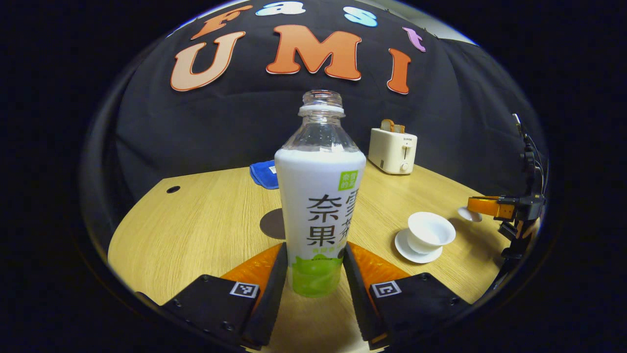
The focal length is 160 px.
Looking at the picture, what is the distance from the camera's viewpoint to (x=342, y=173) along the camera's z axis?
0.282ft

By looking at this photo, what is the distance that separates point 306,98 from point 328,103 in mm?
17

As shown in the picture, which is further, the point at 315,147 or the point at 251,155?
the point at 251,155

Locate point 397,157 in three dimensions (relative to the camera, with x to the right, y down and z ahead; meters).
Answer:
(0.297, -0.091, 0.497)

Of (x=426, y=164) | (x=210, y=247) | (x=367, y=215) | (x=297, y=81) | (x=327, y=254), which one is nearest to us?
(x=327, y=254)

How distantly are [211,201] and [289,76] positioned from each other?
508 millimetres

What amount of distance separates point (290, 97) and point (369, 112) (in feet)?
1.009

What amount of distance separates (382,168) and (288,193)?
1.743 feet

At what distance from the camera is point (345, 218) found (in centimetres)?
10.3

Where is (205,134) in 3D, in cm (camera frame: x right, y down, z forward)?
(-39.8, -18.9, 45.0)

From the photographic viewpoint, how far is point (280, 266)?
107mm

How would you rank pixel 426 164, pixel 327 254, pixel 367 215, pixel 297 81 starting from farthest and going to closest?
pixel 426 164
pixel 297 81
pixel 367 215
pixel 327 254

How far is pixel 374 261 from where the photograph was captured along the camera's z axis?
10.1 centimetres

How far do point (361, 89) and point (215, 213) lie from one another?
646 millimetres

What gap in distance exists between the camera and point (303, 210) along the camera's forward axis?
9.5 cm

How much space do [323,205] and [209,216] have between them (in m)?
0.308

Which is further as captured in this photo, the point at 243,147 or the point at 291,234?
the point at 243,147

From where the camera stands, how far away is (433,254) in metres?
0.166

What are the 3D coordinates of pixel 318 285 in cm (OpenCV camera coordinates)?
(0.4, 11.8, 12.3)

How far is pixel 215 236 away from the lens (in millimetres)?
228

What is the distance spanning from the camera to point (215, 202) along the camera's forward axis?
33.5cm

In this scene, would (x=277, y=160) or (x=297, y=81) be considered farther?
(x=297, y=81)

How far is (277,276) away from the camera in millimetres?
92
